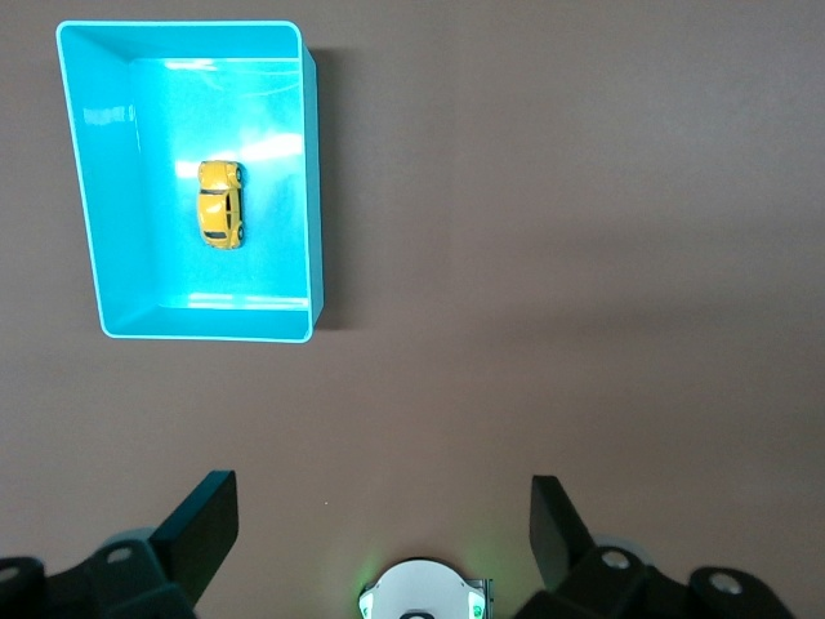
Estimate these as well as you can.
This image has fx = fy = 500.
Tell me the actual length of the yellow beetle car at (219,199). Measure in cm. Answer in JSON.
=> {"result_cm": 10.1}
